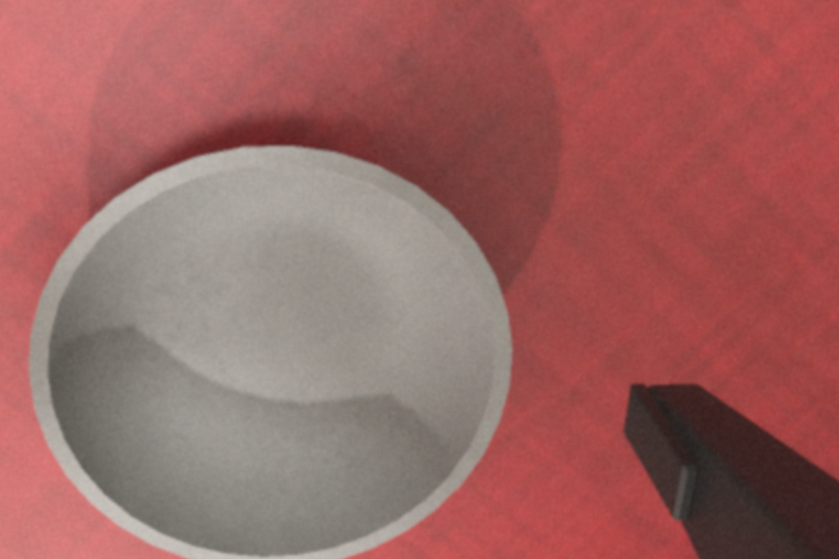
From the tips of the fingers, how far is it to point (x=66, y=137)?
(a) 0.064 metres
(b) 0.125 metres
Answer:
a
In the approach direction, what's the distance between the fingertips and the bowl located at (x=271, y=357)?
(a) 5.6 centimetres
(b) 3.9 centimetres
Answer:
b
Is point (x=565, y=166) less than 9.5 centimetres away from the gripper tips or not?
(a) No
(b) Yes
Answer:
b
